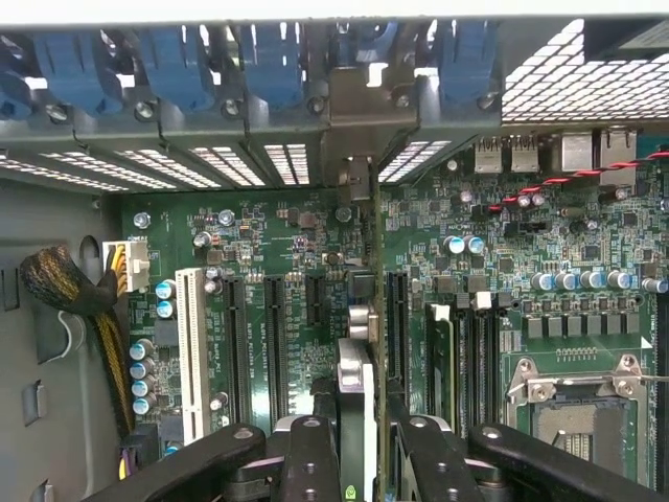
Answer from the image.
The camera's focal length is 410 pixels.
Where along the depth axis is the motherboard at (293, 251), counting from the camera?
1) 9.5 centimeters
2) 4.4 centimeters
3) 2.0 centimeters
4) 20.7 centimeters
4
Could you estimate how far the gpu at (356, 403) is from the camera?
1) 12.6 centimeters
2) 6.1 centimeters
1
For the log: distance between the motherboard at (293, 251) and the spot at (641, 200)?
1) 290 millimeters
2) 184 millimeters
2
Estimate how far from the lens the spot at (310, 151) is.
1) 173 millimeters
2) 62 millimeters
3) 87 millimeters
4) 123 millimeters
4
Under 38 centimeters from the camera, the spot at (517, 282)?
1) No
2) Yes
2
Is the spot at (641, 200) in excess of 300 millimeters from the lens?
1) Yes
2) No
2
